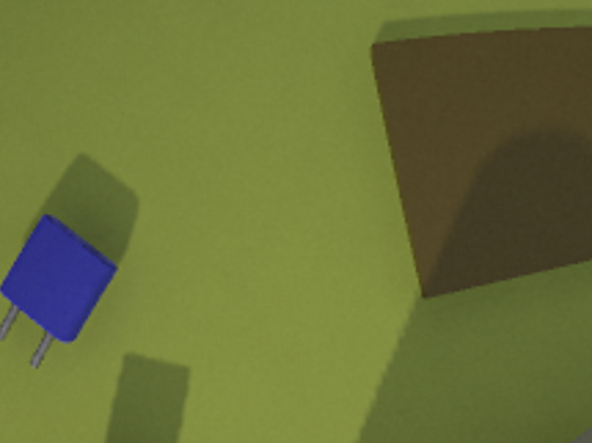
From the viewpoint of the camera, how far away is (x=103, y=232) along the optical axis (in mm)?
248

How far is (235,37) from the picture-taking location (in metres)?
0.260

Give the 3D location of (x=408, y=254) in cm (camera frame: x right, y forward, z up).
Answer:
(4.6, 24.8, -1.3)

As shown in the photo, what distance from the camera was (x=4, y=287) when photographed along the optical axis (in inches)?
9.02

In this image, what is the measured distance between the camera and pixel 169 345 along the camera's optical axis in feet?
0.795

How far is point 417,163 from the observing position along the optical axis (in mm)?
245

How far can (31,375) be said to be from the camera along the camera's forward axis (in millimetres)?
240

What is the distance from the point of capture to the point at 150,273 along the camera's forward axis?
24.6 cm

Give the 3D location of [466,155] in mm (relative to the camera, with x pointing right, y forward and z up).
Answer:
(69, 246, 28)

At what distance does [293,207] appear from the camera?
9.85 inches

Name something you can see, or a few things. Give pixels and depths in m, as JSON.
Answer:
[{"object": "tile", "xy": [508, 152], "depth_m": 0.247}, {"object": "charger", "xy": [56, 284], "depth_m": 0.229}]
